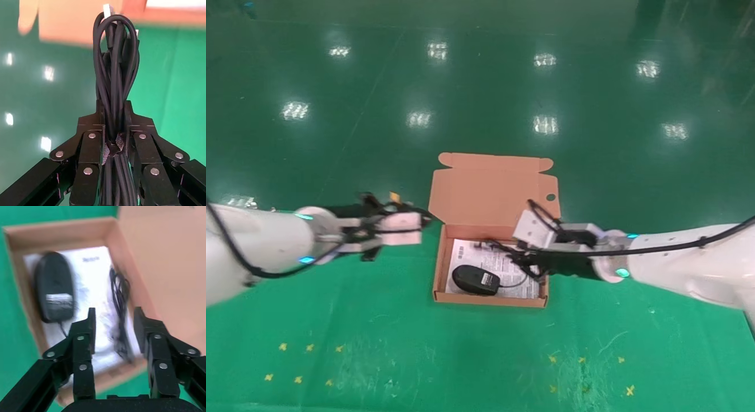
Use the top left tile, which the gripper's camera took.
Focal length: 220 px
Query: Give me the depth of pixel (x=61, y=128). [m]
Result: 0.511 m
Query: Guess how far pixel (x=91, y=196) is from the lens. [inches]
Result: 3.2 in
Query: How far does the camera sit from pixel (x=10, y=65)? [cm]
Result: 61.1 cm
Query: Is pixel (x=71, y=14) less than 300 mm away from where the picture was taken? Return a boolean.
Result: False
